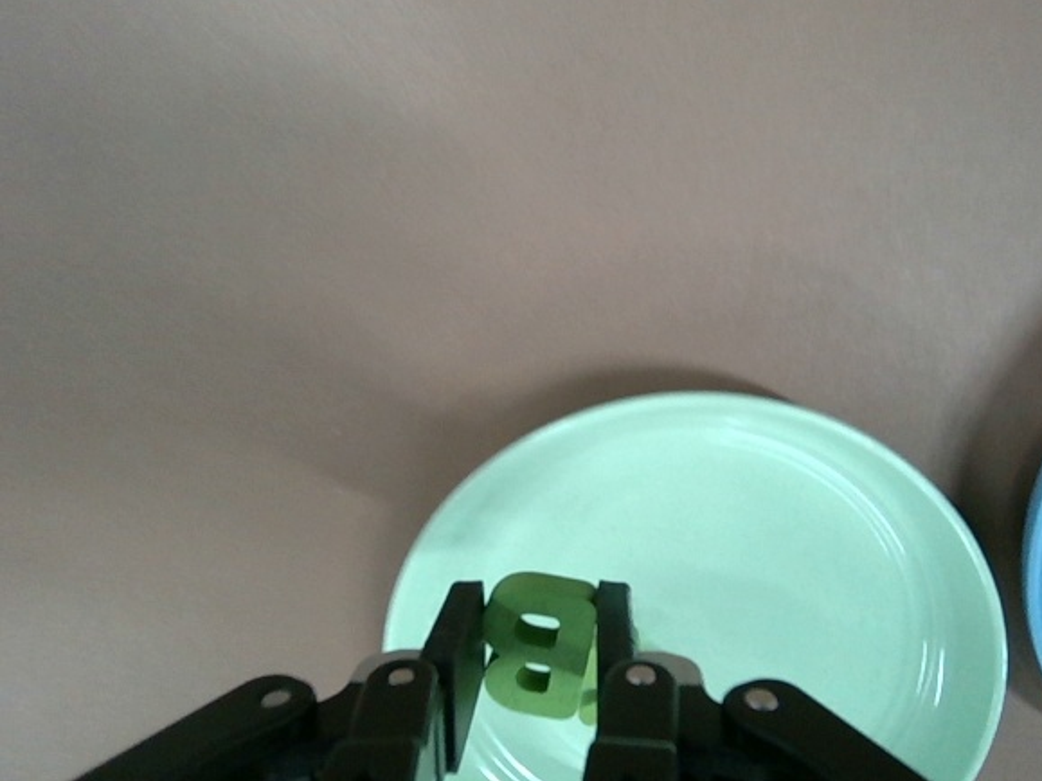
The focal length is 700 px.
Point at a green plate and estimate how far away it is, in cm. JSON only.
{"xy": [778, 544], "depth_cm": 23.4}
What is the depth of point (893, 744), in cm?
24.7
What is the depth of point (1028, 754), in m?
0.255
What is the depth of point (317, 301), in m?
0.226
